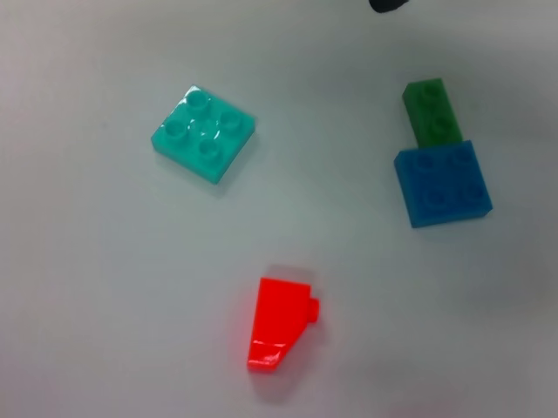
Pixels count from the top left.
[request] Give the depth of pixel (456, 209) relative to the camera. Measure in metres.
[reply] 0.211 m.
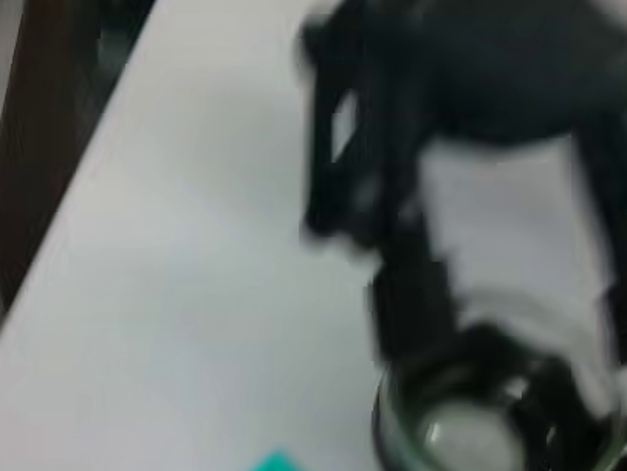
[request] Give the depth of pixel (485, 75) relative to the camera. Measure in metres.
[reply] 0.221 m.
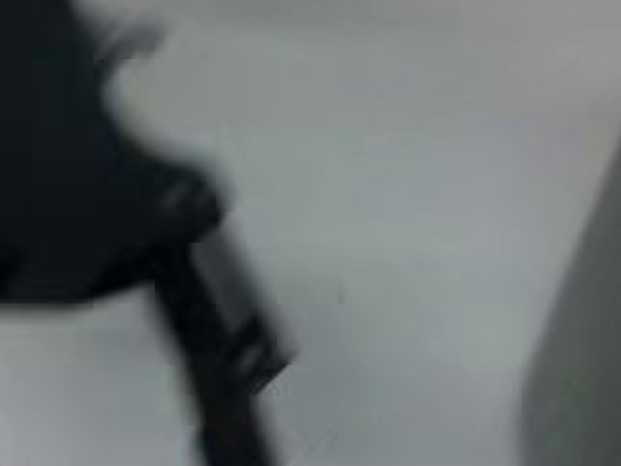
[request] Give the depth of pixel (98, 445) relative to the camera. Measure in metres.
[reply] 0.403 m.
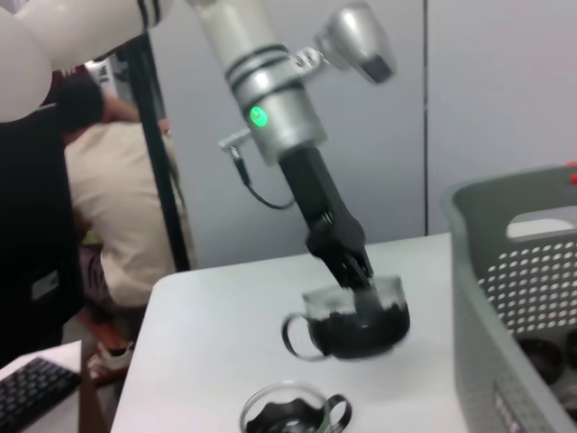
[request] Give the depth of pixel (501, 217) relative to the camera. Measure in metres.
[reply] 0.481 m.
